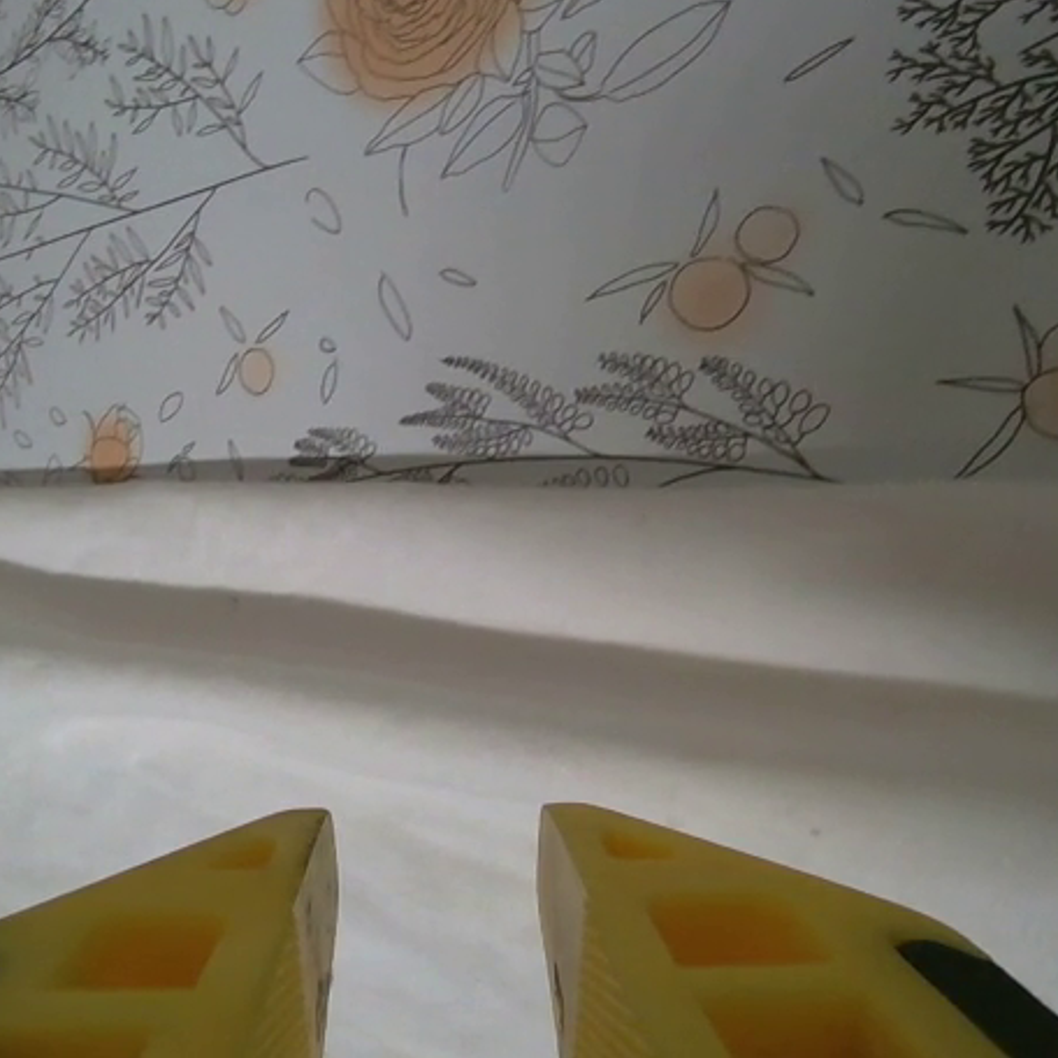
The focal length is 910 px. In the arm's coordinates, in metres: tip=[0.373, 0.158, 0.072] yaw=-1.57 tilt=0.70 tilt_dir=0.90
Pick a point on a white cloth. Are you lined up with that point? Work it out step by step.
White cloth: at (887, 690)
Spot straight below the gripper: (639, 719)
Offset right in the image ≈ 0.035 m
Offset up in the image ≈ 0.009 m
Image right, in the arm's axes = (cos(yaw), sin(yaw)) = (cos(-1.57), sin(-1.57)) = (0.001, -1.000)
Image up, in the arm's axes = (-sin(yaw), cos(yaw)) = (1.000, 0.001)
Move = offset right × image right + offset up × image up = 0.035 × (0.001, -1.000) + 0.009 × (1.000, 0.001) = (0.009, -0.035) m
New position = tip + move = (0.373, 0.158) + (0.009, -0.035) = (0.382, 0.123) m
Length of the move = √(0.009² + (-0.035)²) = 0.036 m
Lined up (within 0.02 m)? 0.036 ≥ 0.02, so no
